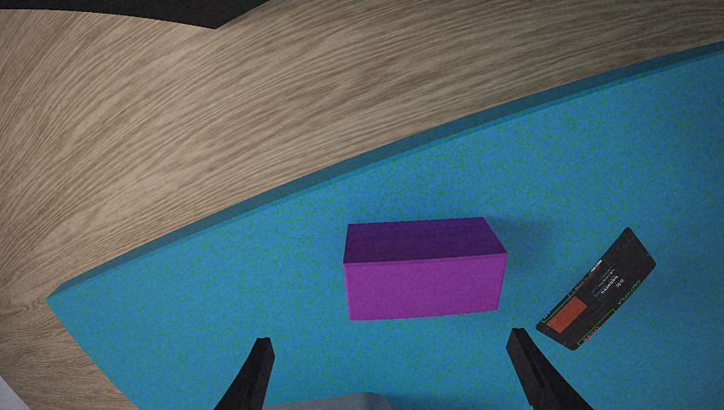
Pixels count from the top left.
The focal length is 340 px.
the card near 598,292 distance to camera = 6.9 inches
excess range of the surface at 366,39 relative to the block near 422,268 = 25.6 inches
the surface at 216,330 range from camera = 7.5 inches
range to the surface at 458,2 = 28.6 inches
